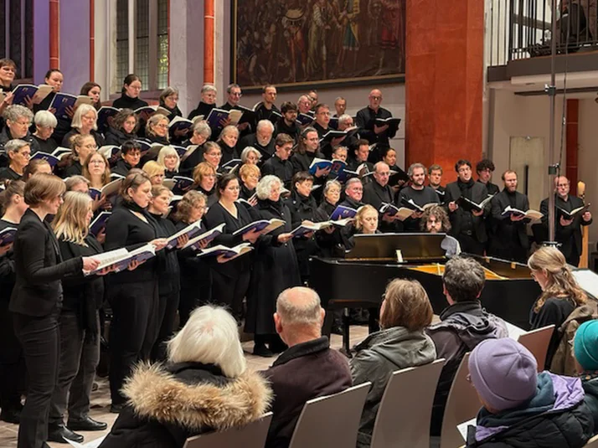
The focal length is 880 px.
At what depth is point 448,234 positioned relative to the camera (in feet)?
30.6

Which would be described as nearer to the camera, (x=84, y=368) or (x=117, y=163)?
(x=84, y=368)

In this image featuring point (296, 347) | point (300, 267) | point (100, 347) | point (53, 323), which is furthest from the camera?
point (300, 267)

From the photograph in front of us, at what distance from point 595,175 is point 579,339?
34.5 ft

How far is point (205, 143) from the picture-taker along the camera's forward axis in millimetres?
7781

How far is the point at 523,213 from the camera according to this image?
8.85 m

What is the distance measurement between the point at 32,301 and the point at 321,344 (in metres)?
1.77

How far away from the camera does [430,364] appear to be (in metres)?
3.60

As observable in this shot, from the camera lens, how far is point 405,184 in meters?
9.95

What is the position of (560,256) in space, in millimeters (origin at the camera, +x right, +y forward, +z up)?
(1346, 4527, -168)

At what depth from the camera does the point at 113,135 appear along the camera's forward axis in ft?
26.0

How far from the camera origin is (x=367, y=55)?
12.5 meters

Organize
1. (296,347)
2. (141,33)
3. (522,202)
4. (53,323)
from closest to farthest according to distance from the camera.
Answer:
(296,347)
(53,323)
(522,202)
(141,33)

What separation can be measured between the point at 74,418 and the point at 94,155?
188 centimetres

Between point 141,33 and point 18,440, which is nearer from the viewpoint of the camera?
point 18,440

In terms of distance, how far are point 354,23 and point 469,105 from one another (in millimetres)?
2369

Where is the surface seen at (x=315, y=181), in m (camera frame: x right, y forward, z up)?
(0.17, 9.08, 0.44)

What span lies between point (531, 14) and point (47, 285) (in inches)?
369

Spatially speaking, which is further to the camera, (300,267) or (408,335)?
(300,267)

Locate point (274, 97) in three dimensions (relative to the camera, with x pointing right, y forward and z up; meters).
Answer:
(-0.29, 10.47, 1.50)

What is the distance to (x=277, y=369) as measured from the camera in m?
3.11

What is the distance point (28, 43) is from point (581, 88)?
1049cm

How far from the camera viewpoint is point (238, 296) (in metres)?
7.11
